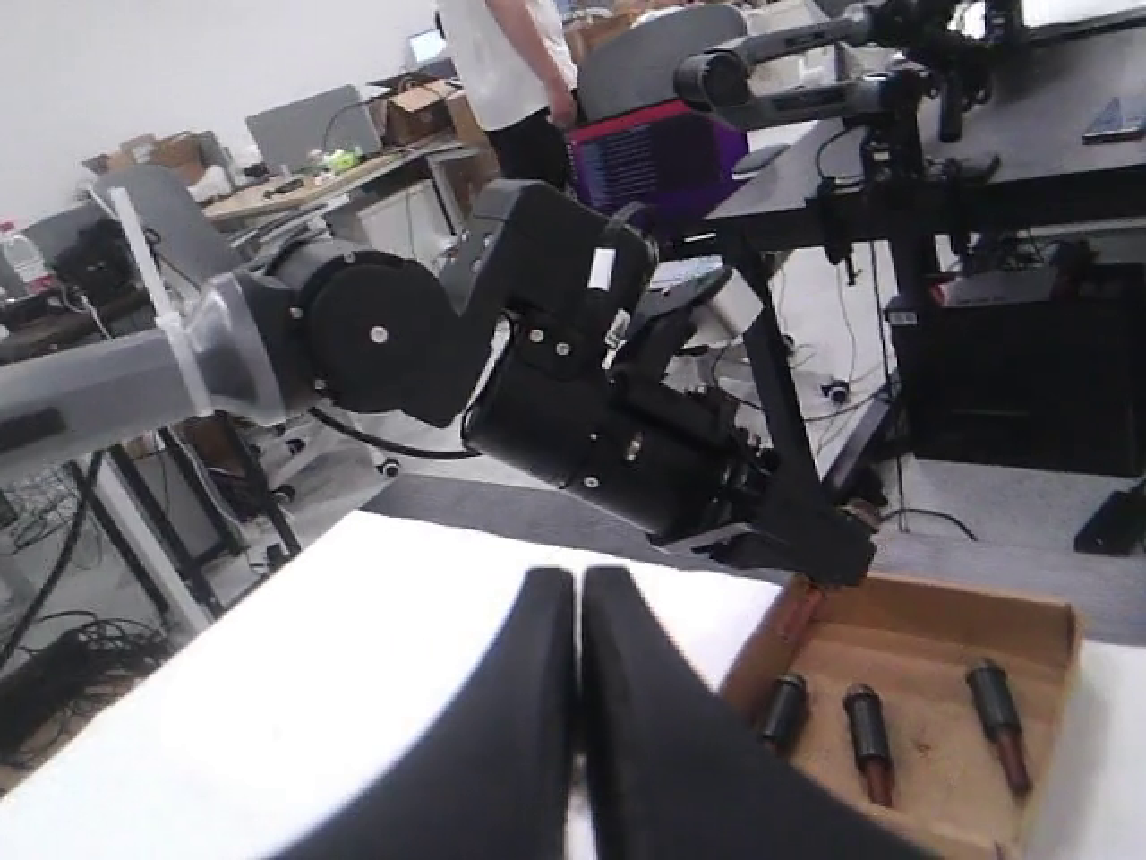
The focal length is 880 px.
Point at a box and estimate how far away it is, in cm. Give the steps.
Pixel: (416, 111)
Opposite edges: (410, 87), (428, 134)
Apparent size = √((428 − 410)² + (134 − 87)²) = 50 px
Actual size ≈ 21.1 cm
Depth = focal length × actual size ÷ apparent size = 880 × 21.1 ÷ 50 = 371.4 cm
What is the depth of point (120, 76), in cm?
423.8
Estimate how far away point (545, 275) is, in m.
0.37
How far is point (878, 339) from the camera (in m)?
2.30
